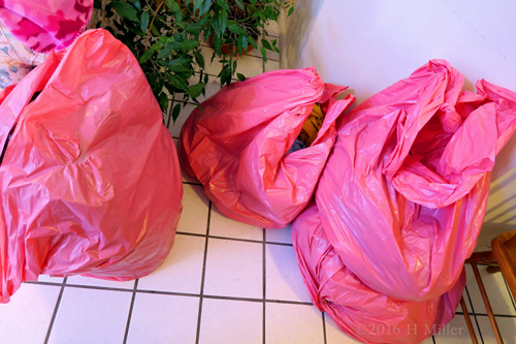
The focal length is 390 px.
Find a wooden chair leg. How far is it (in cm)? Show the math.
Position in the image: (487, 304)
Edge pixels: (473, 262), (501, 343)
Size in pixels = √((501 − 473)² + (343 − 262)²) = 86 px
Actual size ≈ 24.3 cm
Distance from the camera = focal length × actual size / size in pixels = 390 × 24.3 / 86 = 110.2 cm
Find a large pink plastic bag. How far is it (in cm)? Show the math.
Position in the image: (260, 145)
Edge pixels: (213, 200), (320, 79)
Size in pixels = √((320 − 213)² + (200 − 79)²) = 162 px
Actual size ≈ 49.4 cm
Distance from the camera = focal length × actual size / size in pixels = 390 × 49.4 / 162 = 118.9 cm
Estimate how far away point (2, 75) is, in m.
0.995
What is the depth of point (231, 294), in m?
1.210
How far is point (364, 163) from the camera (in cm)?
101.7
